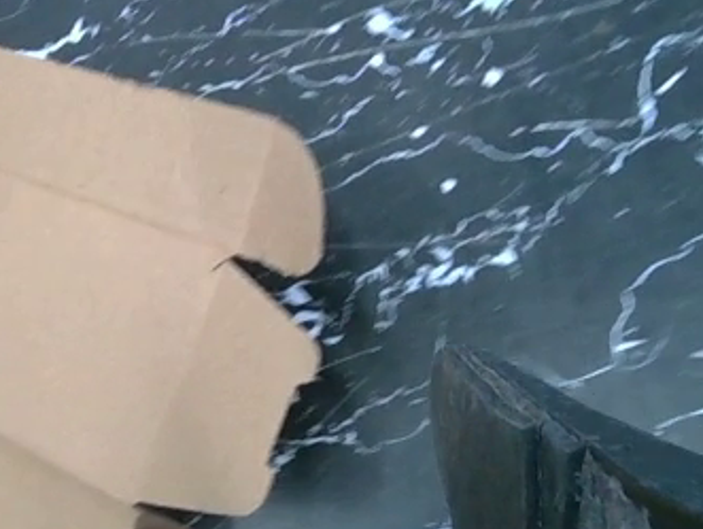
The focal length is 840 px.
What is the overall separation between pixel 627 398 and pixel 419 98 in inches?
5.57

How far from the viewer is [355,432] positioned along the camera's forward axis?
1.038ft

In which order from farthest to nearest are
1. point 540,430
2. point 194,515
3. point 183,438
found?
point 194,515
point 183,438
point 540,430

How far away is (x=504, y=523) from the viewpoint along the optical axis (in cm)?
11.3

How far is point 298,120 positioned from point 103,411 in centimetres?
15.2

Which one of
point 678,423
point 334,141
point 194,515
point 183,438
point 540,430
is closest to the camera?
point 540,430

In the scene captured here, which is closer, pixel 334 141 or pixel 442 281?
pixel 442 281

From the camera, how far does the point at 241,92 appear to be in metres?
0.37

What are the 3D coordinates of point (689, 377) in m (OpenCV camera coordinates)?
(0.112, 0.038, 0.297)

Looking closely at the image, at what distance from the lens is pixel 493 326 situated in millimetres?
317

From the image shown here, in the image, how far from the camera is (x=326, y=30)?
37.2 centimetres

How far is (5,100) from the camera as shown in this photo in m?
0.32

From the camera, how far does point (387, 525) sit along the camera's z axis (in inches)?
11.96

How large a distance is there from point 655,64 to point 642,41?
0.01 meters

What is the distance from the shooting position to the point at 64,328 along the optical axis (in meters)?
0.30

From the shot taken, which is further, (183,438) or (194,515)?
(194,515)

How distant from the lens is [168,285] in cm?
28.8

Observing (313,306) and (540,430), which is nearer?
(540,430)

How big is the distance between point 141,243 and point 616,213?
0.17m

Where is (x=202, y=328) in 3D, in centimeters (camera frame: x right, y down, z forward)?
(-5.1, 2.2, 28.0)

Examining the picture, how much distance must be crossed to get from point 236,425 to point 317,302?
0.08 meters

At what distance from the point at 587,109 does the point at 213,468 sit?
195 mm

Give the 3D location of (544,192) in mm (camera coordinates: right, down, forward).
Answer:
(72, -27, 328)
